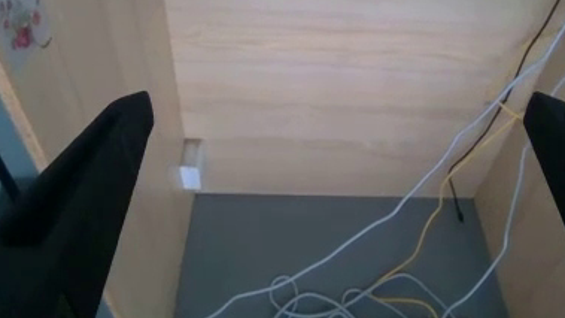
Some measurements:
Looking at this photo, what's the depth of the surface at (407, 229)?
4.0 feet
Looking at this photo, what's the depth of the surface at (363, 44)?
3.0 feet
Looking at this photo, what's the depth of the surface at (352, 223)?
4.0 feet
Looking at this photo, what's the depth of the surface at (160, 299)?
3.1 feet
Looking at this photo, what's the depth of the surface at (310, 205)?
4.1 feet
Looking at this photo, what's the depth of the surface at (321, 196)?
4.1 feet
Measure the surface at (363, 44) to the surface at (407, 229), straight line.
1.6 feet
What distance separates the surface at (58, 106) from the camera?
1.6 feet
